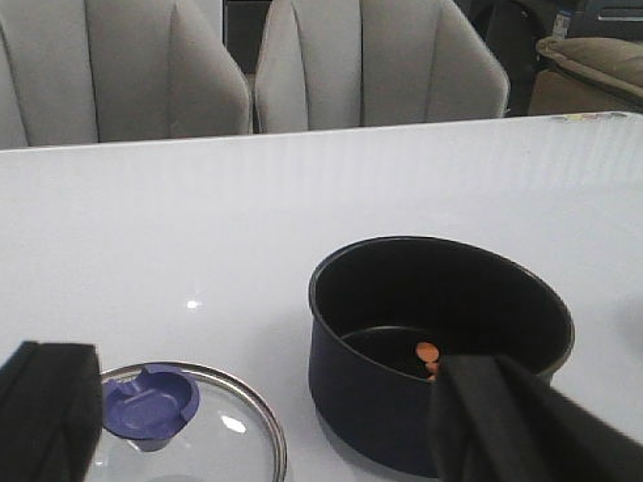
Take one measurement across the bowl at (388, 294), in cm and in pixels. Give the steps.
Physical size ≈ 17.9 cm
Edge pixels: (322, 415), (507, 260)
Size in pixels = √((507 - 322)² + (415 - 260)²) = 241 px
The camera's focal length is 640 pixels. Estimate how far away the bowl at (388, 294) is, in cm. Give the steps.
Distance = focal length × physical size / size in pixels = 640 × 17.9 / 241 = 47.5 cm
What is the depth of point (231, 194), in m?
0.766
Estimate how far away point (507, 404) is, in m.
0.095
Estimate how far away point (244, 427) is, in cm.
44.6
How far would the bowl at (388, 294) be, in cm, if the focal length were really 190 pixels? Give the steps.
Distance = focal length × physical size / size in pixels = 190 × 17.9 / 241 = 14.1 cm
